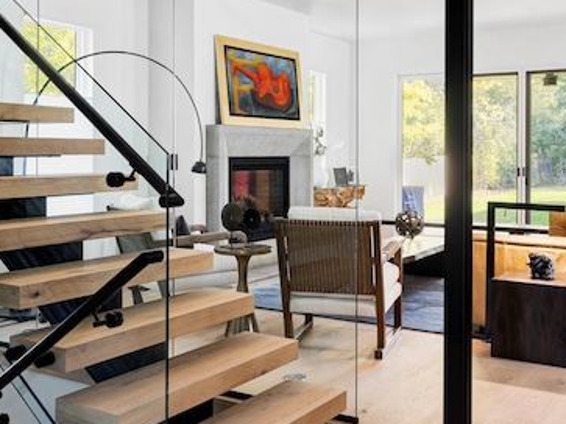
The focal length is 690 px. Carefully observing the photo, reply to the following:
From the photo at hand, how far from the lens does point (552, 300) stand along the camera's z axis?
3.81m

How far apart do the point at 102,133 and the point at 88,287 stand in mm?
593

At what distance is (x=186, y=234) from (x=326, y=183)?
708 millimetres

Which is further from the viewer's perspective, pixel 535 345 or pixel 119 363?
pixel 535 345

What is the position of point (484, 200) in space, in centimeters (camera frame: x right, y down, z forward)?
(258, -15, 869)

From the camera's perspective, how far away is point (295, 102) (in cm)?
338

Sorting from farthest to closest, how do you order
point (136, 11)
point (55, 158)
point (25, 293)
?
point (136, 11), point (55, 158), point (25, 293)

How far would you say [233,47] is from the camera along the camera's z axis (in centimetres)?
338

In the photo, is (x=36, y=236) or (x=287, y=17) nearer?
(x=36, y=236)

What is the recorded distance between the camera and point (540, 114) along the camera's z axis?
817 centimetres

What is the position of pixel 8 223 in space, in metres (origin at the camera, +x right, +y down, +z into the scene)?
(-1.11, 0.04, 2.85)

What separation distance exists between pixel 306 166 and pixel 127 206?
2.90 ft

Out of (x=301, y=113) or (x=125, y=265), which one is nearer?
(x=125, y=265)

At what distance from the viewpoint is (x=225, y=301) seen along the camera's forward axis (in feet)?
10.3

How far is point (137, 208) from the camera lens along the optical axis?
2.63 m

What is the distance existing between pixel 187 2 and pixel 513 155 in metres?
5.92

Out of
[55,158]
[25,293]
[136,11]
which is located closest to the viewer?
[25,293]

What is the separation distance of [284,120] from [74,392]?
157cm

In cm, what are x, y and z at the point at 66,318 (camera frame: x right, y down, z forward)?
(-80, 39, 261)

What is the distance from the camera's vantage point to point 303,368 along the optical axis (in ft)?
10.8

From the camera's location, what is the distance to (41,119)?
304cm

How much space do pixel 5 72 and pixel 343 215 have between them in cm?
163

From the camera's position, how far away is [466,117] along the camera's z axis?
2798 millimetres
